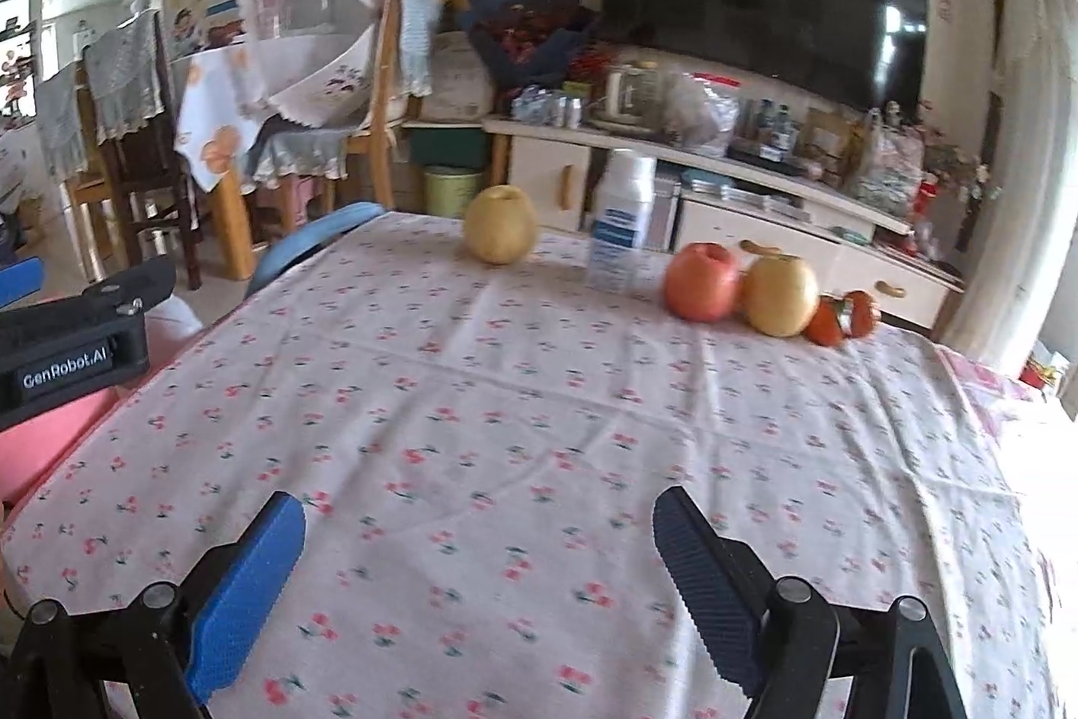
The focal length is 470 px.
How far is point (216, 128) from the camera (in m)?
1.085
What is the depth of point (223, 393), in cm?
30.4
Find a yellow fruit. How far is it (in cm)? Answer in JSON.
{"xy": [498, 223], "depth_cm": 44.3}
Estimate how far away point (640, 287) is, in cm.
45.3
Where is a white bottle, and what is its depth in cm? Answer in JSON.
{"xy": [625, 188], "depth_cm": 38.1}
